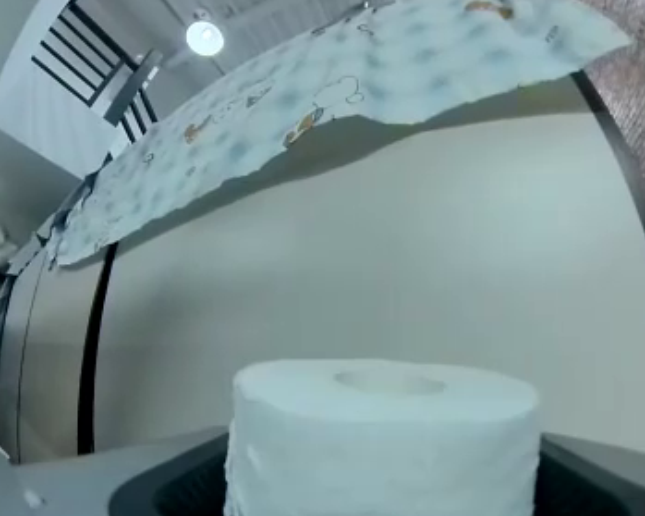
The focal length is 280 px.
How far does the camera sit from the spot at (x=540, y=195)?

18.8 cm

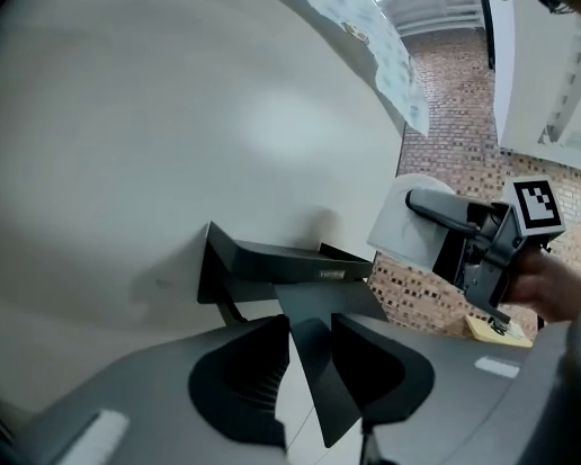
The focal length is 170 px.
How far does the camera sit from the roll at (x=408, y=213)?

15.9 cm

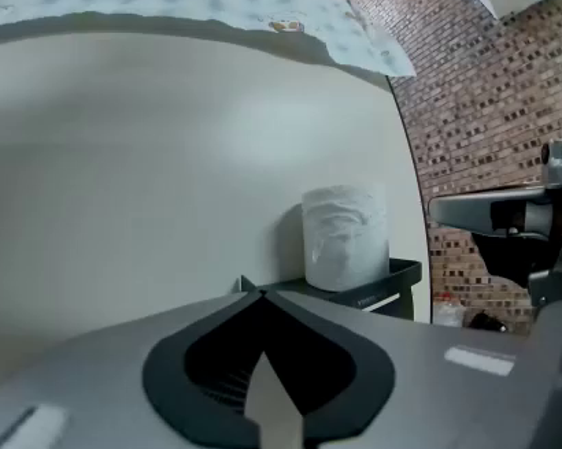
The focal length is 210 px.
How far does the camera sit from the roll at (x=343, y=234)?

19.4 cm

